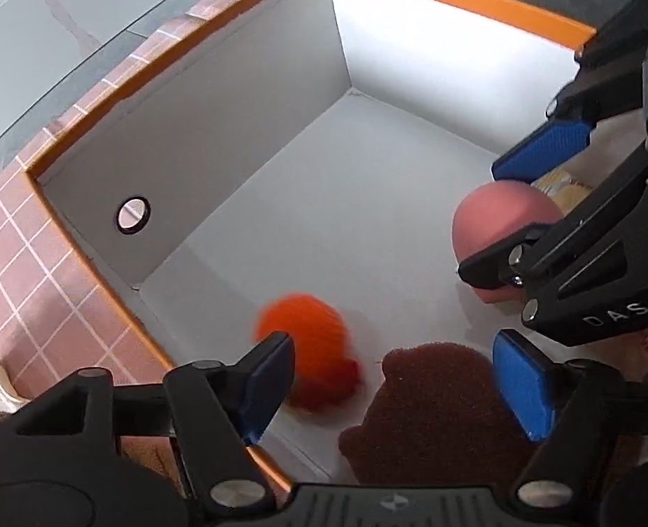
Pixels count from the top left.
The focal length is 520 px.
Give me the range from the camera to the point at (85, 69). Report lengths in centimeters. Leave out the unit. 123.4
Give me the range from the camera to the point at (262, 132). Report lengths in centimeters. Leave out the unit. 31.0
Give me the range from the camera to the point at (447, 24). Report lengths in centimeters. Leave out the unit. 24.1
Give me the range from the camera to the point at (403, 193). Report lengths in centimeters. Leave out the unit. 28.9
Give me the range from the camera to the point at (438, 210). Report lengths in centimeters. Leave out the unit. 27.8
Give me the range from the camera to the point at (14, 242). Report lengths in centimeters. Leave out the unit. 33.6
